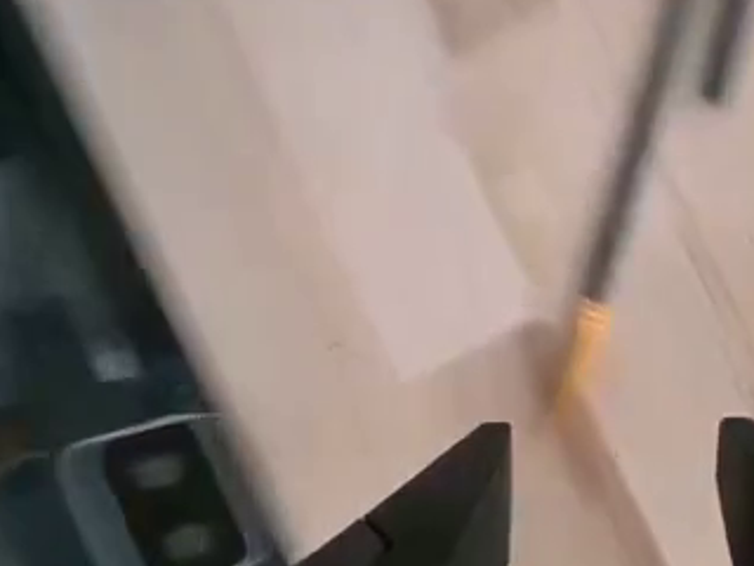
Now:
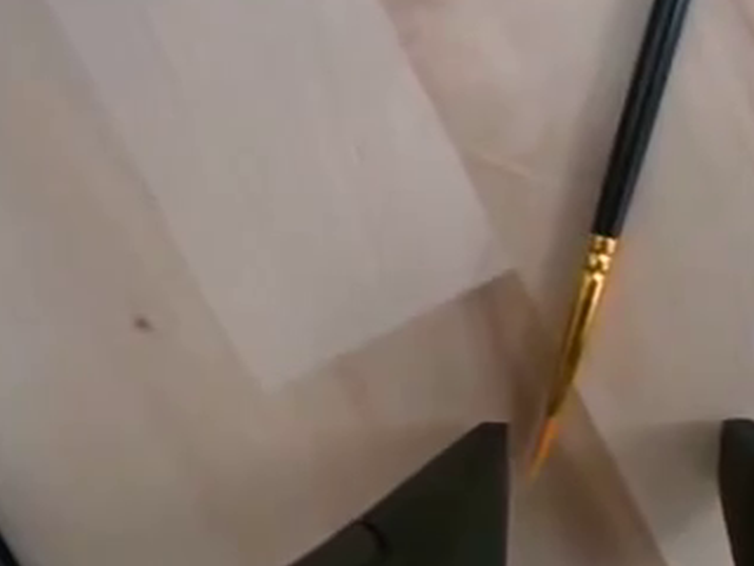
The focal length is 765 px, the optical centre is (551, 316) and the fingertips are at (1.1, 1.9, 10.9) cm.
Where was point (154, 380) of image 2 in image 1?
[345, 374]
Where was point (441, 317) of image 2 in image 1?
[503, 341]
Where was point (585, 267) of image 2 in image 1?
[580, 316]
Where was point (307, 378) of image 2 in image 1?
[426, 374]
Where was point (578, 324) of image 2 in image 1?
[576, 348]
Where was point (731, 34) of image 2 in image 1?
[666, 198]
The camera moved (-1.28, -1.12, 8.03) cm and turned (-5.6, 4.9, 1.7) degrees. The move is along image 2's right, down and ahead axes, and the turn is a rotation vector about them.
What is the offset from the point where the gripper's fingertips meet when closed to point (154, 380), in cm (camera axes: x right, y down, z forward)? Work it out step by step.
In image 1: (345, 374)
Lens distortion: small
Without the rotation = (345, 374) rotated by (5.6, -4.9, -1.7) degrees = (274, 307)
Parallax in x = 274 − 154 = 120 px
Pixels from centre = 274 − 551 = -277 px
Depth = (focal length × move right − pixels from centre × move ahead) ÷ parallax = (765 × (-1.28) − (-277) × 8.03) ÷ 120 = (-979.2 − (-2224.31)) ÷ 120 = 1245.11 ÷ 120 = 10.4 cm
Right of the camera = (x − centre x) × depth ÷ focal length = (154 − 551) × 10.4 ÷ 765 = -5.4 cm
Down from the camera = (y − centre y) × depth ÷ focal length = (380 − 316) × 10.4 ÷ 765 = 0.9 cm
Offset = (right, down, depth) − fingertips = (-5.4, 0.9, 10.4) − (1.1, 1.9, 10.9) = (-6.5, -1.0, -0.5) cm
Would the fingertips close on that exact spot? no
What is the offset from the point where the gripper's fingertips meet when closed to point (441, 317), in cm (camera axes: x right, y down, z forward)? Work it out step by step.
In image 1: (503, 341)
Lens distortion: small
Without the rotation = (503, 341) rotated by (5.6, -4.9, -1.7) degrees = (436, 268)
Parallax in y = 268 − 317 = -49 px
Pixels from centre = 268 − 316 = -48 px
Depth = (focal length × move down − pixels from centre × move ahead) ÷ parallax = (765 × (-1.12) − (-48) × 8.03) ÷ (-49) = (-856.8 − (-385.44)) ÷ (-49) = -471.36 ÷ (-49) = 9.6 cm
Right of the camera = (x − centre x) × depth ÷ focal length = (441 − 551) × 9.6 ÷ 765 = -1.4 cm
Down from the camera = (y − centre y) × depth ÷ focal length = (317 − 316) × 9.6 ÷ 765 = 0.0 cm
Offset = (right, down, depth) − fingertips = (-1.4, 0.0, 9.6) − (1.1, 1.9, 10.9) = (-2.5, -1.9, -1.3) cm
Would the fingertips close on that exact spot? no
